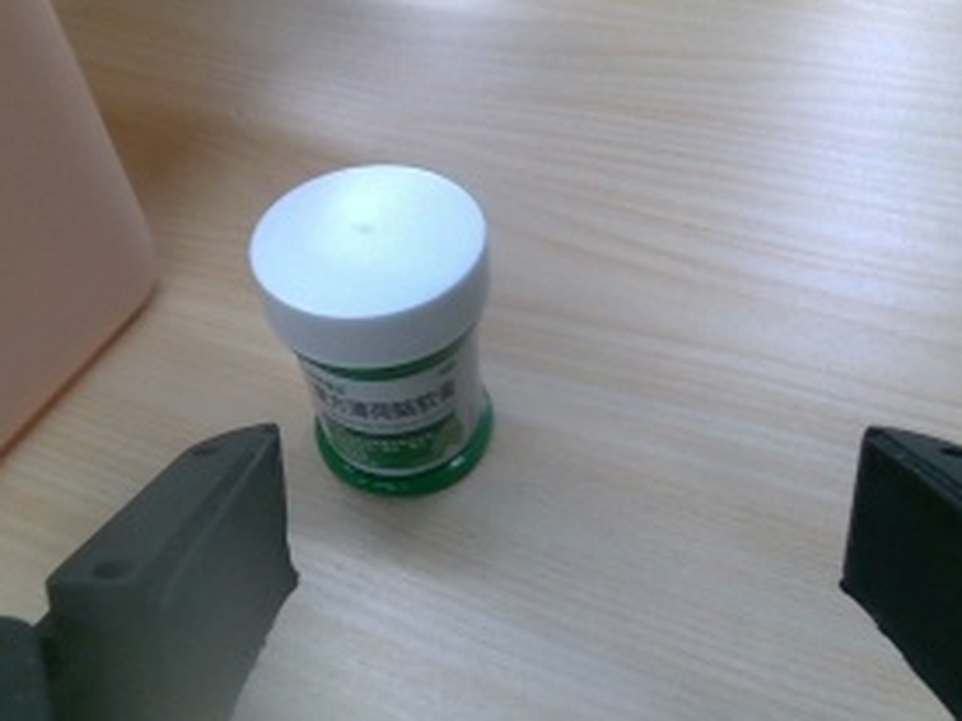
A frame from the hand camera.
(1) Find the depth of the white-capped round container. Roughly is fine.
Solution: The camera is 13 centimeters from the white-capped round container.
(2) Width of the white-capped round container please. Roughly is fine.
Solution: roughly 3 centimeters
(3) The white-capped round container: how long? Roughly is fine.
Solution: 6 centimeters end to end.
